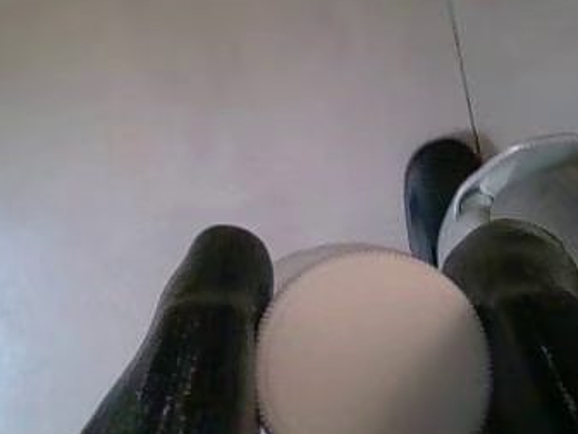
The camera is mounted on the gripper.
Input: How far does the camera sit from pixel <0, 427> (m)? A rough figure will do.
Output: Measured from the camera, pixel <0, 427> is 0.68 meters away.
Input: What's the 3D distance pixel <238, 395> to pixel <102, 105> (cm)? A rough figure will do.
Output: The direct distance between pixel <238, 395> and pixel <102, 105> works out to 58 centimeters.
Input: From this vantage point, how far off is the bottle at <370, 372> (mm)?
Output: From the viewpoint of this photo, the bottle at <370, 372> is 78 millimeters away.
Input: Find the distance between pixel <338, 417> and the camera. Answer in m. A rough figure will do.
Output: Looking through the camera, pixel <338, 417> is about 0.08 meters away.
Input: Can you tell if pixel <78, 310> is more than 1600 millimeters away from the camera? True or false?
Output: False
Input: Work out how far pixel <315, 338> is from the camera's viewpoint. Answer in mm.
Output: The z-distance from the camera to pixel <315, 338> is 80 millimeters.
